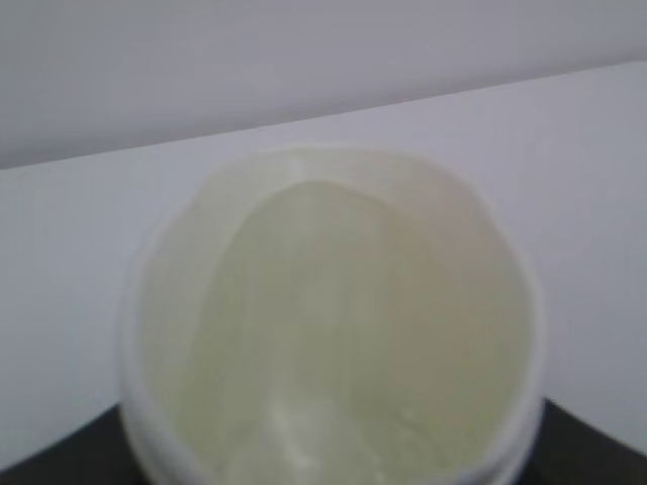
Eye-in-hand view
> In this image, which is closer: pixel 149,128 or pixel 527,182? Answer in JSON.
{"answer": "pixel 527,182"}
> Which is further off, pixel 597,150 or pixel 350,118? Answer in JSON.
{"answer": "pixel 350,118"}
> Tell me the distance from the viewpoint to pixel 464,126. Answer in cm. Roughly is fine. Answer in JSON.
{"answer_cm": 33}
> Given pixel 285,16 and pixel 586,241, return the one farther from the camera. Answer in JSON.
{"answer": "pixel 285,16"}
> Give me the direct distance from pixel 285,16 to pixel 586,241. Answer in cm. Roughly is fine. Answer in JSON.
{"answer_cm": 22}
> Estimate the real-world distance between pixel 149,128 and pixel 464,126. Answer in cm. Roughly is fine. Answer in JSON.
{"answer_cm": 21}
